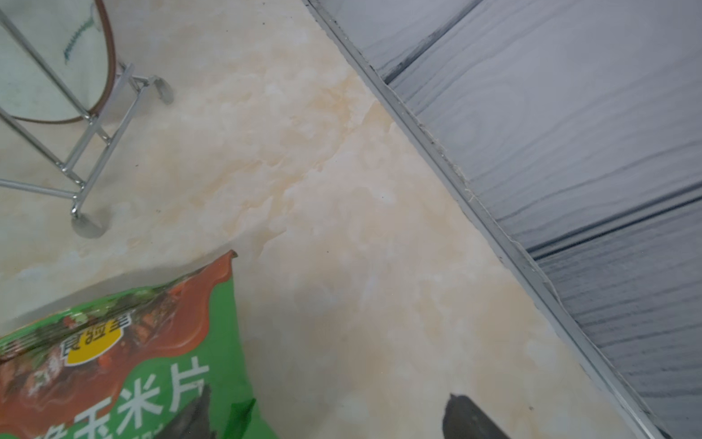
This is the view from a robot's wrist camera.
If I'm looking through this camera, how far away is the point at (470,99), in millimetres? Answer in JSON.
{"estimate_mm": 271}

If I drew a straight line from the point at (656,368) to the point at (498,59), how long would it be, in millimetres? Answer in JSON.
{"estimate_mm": 234}

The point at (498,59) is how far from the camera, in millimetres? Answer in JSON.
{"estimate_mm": 243}

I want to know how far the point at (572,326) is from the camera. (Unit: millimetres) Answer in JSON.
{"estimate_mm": 238}

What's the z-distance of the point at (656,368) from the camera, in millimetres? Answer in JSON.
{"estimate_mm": 221}

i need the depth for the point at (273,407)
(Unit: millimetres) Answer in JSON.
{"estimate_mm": 146}

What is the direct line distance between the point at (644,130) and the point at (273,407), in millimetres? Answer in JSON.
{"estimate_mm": 254}

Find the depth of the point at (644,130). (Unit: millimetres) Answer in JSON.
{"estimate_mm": 190}

